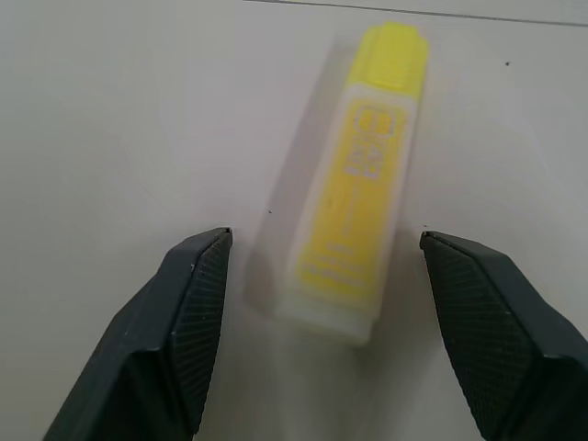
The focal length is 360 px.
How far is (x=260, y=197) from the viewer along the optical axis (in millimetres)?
110

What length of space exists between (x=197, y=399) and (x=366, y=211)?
57 mm

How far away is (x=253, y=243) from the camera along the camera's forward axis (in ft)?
0.336

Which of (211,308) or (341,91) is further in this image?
(341,91)

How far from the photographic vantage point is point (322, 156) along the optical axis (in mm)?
114

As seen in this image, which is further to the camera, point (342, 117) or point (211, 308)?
point (342, 117)

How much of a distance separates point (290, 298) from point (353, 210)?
27 mm

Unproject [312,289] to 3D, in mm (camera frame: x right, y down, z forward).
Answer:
(5, 16, 85)

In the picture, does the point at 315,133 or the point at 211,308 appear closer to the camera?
the point at 211,308

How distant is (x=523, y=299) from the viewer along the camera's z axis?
6.3 cm

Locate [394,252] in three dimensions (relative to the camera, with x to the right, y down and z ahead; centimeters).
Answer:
(3.0, 0.9, 10.3)

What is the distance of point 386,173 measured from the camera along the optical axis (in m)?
0.098

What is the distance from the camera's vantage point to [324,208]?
92mm

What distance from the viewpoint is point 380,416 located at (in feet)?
0.272

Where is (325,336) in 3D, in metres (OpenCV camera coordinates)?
(0.009, 0.029, 0.090)

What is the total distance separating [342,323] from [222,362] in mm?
30

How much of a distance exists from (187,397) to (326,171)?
0.209 ft

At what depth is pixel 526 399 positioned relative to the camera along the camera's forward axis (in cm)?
5.9

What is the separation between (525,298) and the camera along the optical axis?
6.3cm

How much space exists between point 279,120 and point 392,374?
0.085 m

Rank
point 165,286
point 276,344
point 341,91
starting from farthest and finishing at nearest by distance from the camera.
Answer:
point 341,91, point 276,344, point 165,286

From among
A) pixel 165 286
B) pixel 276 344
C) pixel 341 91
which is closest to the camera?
pixel 165 286
